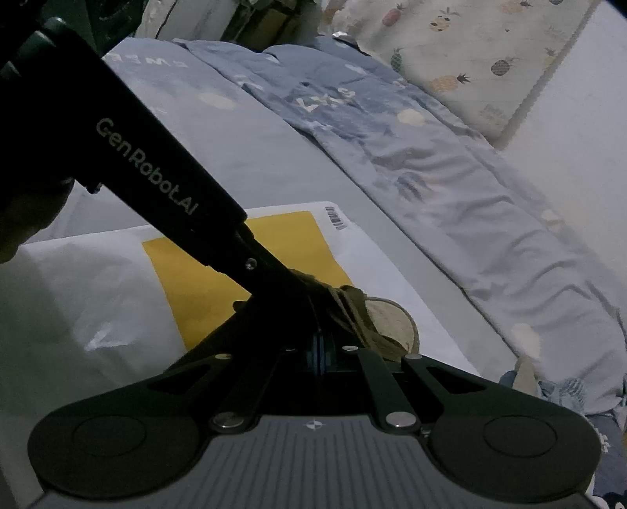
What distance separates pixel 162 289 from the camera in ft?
0.630

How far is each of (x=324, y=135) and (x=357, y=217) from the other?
0.278 metres

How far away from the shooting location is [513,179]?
2.727 ft

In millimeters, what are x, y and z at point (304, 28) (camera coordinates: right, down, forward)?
(-48, -1274, 1200)

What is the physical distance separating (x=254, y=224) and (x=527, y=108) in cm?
124.6

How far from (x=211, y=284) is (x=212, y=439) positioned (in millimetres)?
185

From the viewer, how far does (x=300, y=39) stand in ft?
4.041

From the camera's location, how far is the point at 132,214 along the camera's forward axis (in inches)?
8.71

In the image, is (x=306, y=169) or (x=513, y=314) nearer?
(x=306, y=169)

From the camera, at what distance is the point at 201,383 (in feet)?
0.222

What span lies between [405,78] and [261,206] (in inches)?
45.68

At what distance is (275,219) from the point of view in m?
0.301

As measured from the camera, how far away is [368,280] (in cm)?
33.5

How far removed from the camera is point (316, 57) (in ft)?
3.171

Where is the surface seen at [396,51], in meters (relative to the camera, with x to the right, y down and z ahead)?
(0.381, -0.986, 1.050)

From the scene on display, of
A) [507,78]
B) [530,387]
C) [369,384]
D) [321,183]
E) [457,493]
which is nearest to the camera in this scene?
[457,493]

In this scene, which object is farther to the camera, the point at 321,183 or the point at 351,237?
the point at 321,183

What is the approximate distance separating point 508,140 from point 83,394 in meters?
1.372

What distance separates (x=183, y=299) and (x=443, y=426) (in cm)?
19.3

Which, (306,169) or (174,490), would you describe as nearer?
(174,490)

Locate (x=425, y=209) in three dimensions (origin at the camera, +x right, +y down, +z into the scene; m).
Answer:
(0.262, -0.130, 0.646)

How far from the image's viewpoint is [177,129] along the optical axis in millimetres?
351

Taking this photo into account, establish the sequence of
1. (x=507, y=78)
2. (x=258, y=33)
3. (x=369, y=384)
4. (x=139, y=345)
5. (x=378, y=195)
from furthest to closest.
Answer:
(x=258, y=33) → (x=507, y=78) → (x=378, y=195) → (x=139, y=345) → (x=369, y=384)
